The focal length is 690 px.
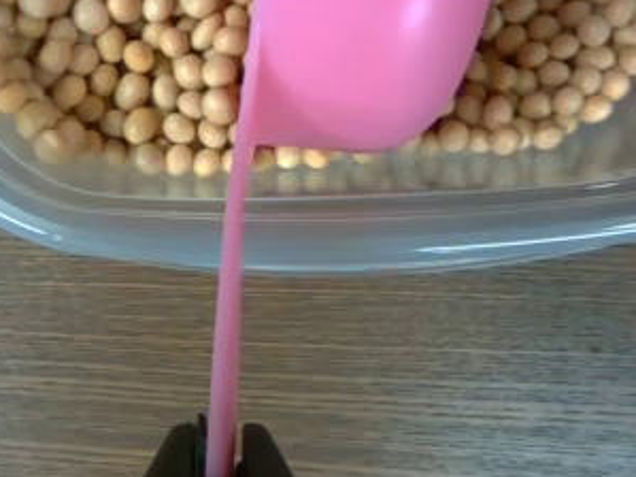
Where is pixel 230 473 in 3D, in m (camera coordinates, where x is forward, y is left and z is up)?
(0.080, 0.010, -0.027)

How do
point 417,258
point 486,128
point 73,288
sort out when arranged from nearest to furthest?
point 417,258, point 486,128, point 73,288

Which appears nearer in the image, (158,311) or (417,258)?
(417,258)

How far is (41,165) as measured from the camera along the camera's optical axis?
4.40 inches

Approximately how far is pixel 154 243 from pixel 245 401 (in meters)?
0.096

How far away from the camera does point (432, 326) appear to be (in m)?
0.199

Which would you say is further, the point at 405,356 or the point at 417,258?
the point at 405,356

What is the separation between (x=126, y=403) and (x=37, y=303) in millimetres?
38

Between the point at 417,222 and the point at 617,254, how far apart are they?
0.341 ft

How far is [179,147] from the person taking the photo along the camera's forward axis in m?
0.150

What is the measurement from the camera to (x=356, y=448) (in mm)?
205

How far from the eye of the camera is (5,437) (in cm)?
19.1

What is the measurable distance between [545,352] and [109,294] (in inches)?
4.84

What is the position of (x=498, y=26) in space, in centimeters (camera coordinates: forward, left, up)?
(15.4, -3.9, 4.6)

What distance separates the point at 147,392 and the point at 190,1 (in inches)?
4.27

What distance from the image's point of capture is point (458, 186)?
0.139m

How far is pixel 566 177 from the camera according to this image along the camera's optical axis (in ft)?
0.441

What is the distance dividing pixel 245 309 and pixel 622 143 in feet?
0.329

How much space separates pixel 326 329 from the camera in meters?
0.195

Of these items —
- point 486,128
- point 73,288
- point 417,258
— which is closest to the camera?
point 417,258

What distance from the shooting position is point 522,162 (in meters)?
0.147

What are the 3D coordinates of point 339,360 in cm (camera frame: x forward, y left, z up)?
(19.8, -0.5, -3.4)

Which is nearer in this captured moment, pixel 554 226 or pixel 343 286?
pixel 554 226
